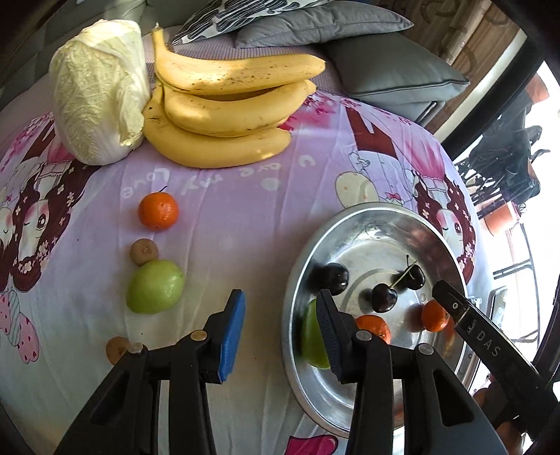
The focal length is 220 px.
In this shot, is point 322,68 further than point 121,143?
Yes

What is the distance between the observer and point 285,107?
193 mm

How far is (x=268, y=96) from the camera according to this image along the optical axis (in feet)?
0.605

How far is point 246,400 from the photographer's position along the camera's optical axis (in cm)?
13.8

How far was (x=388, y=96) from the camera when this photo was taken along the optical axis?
1.077ft

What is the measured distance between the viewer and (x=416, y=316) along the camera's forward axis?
0.198 metres

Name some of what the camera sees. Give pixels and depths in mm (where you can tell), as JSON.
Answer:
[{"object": "round metal plate", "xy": [353, 227], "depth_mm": 198}, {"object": "green fruit", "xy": [309, 335], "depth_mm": 148}, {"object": "pale cabbage", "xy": [99, 91]}]

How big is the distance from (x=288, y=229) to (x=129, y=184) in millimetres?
175

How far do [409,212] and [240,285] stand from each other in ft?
0.624

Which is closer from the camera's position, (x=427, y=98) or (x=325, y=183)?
(x=325, y=183)

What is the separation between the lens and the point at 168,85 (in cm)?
14.5

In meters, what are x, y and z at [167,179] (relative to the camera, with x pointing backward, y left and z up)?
(-0.194, 0.116, 0.064)

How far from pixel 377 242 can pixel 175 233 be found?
0.205m

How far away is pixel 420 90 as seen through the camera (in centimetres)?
29.0

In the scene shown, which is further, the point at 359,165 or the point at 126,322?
the point at 359,165

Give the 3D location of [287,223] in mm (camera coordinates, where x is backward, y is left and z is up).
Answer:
(-200, -8, 16)

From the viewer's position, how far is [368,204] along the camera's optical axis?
0.633 ft

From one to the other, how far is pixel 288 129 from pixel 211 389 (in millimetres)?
301
